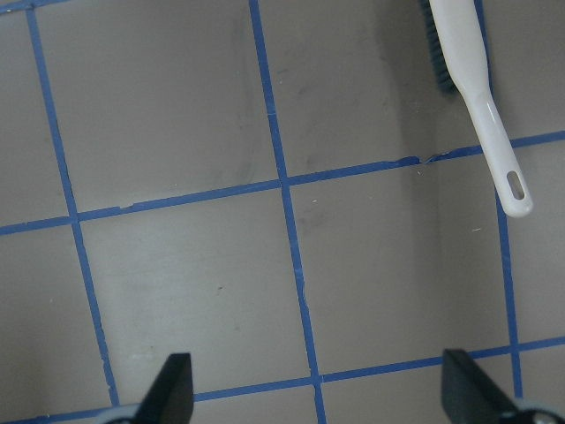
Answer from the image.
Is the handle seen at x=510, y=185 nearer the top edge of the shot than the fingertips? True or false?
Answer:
True.
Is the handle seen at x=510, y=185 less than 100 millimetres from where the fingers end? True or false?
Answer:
False.
